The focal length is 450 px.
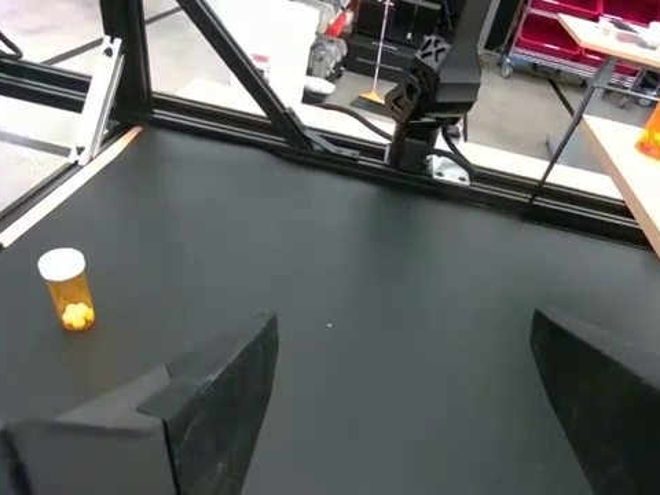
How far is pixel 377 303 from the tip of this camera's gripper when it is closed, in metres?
0.30

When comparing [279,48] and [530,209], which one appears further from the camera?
[279,48]

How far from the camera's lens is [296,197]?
0.52 meters

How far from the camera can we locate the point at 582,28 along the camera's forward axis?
2222 mm

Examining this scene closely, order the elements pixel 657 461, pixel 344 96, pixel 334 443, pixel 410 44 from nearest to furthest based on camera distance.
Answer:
pixel 657 461 < pixel 334 443 < pixel 344 96 < pixel 410 44

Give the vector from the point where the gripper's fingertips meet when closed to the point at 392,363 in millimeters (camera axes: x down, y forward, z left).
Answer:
(76, 252, -33)

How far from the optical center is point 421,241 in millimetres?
488

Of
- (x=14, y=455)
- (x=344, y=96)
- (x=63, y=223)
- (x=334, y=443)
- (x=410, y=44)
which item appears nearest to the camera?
(x=14, y=455)

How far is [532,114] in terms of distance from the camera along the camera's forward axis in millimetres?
3165

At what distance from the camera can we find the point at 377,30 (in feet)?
11.17

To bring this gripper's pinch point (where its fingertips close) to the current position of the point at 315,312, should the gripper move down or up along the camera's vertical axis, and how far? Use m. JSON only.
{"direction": "down", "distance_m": 0.038}

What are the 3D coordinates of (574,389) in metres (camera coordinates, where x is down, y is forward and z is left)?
(0.028, 0.084, -0.048)

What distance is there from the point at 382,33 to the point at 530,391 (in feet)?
11.33

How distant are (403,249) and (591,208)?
29.7cm

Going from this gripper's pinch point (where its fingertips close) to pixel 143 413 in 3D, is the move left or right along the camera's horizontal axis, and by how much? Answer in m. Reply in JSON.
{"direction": "left", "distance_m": 0.043}

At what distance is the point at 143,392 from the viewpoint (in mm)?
66

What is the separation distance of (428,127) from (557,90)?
3.72m

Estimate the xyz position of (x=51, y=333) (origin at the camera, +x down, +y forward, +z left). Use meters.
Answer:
(0.063, 0.340, 0.204)

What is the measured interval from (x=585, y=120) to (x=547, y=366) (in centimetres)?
45.4

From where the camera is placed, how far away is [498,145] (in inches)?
104.58

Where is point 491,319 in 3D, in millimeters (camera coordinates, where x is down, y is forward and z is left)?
(69, 414, -155)

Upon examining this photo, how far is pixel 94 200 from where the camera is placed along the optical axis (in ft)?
1.52

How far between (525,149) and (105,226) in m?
2.73

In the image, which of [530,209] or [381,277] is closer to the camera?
[381,277]

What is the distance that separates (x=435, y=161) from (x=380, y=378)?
1.088 ft

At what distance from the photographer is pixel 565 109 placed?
336.6cm

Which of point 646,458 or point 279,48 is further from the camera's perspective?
point 279,48
